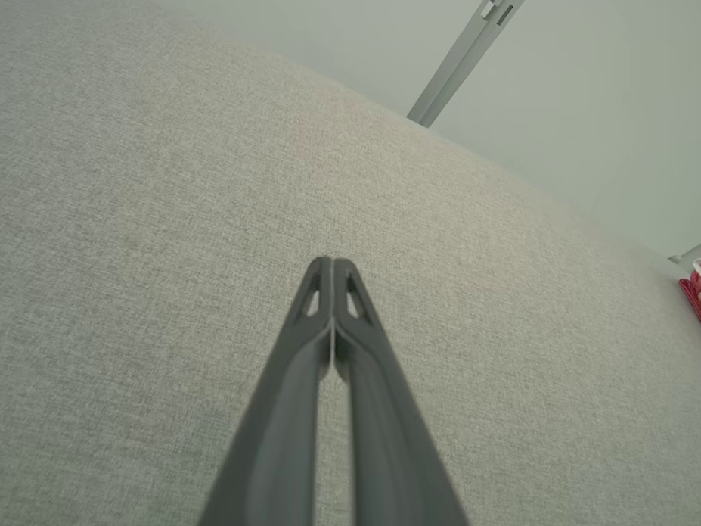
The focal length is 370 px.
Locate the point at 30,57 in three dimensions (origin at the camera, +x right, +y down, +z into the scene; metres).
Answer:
(-0.218, -0.141, 0.220)

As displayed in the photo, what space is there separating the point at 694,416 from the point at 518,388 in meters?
0.209

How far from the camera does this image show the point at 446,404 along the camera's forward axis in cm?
21.7

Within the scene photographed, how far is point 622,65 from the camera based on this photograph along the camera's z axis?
69.6 cm

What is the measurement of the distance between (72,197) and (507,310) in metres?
0.292

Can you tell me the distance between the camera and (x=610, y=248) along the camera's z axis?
47.3cm

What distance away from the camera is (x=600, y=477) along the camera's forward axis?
0.793 feet

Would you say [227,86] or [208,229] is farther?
[227,86]

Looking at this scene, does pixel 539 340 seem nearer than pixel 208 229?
No

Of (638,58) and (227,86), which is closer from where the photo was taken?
(227,86)

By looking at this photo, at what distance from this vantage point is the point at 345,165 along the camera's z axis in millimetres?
301

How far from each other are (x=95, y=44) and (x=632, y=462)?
1.625 ft

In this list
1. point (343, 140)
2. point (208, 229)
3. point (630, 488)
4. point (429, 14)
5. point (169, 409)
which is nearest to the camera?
point (169, 409)

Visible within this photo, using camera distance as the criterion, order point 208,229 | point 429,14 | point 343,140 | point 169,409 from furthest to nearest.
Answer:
1. point 429,14
2. point 343,140
3. point 208,229
4. point 169,409

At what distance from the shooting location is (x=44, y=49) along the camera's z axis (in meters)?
0.230

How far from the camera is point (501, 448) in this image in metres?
0.218

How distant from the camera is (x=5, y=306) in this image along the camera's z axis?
5.40 inches

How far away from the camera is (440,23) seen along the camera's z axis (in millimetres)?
605

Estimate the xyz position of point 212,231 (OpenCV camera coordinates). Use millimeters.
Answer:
(-79, -18, 203)

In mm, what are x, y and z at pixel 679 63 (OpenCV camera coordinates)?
(618, -373, 696)

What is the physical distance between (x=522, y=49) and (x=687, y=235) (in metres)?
0.790

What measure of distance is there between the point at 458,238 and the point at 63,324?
0.898ft

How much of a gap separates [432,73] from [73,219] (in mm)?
662
